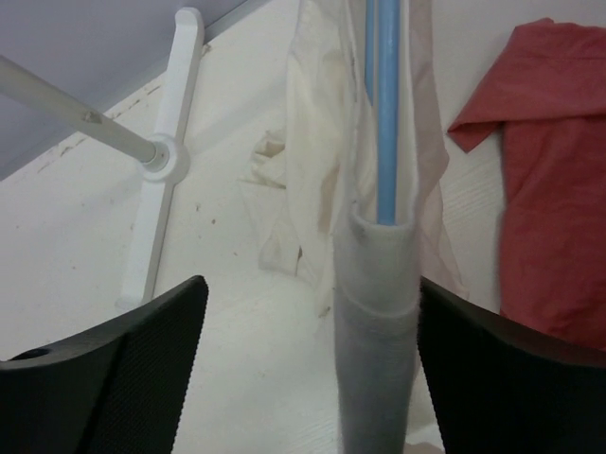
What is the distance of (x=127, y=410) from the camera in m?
0.087

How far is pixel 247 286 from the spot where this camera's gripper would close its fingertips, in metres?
0.282

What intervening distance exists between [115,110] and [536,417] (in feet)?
1.794

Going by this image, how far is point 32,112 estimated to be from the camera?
473 millimetres

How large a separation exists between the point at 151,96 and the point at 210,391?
1.211 feet

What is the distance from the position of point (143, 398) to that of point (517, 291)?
1.104 ft

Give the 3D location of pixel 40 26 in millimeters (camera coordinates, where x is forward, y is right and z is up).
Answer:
(389, -285, 217)

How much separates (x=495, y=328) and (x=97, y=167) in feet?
1.690

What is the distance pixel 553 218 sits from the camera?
1.129ft

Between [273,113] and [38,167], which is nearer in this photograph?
[273,113]

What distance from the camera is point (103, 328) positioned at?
95 millimetres

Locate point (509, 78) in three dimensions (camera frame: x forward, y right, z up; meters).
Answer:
(0.343, 0.186, 0.144)

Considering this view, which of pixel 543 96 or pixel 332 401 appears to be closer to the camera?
pixel 543 96

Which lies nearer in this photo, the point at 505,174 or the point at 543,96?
the point at 543,96

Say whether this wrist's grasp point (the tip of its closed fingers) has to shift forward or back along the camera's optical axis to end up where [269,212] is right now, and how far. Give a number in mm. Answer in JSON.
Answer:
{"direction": "forward", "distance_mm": 273}

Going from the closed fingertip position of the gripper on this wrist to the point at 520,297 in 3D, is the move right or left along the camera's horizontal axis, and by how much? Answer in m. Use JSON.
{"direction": "right", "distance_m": 0.192}

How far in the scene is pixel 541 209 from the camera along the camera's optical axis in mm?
345

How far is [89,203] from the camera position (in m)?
0.476

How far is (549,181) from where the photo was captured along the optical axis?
34.2cm

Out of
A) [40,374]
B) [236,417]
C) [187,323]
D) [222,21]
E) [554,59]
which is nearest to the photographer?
[40,374]

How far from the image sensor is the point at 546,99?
33.4cm

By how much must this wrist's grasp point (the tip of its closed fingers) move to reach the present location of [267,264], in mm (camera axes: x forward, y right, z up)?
(267, -47, -17)

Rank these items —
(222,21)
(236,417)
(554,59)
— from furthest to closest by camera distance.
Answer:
(222,21) > (236,417) > (554,59)

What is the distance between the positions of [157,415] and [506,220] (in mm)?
346

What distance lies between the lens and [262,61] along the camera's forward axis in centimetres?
44.4

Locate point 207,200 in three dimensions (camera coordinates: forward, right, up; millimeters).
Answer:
(441, -122, 39)

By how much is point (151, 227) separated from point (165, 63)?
220 millimetres
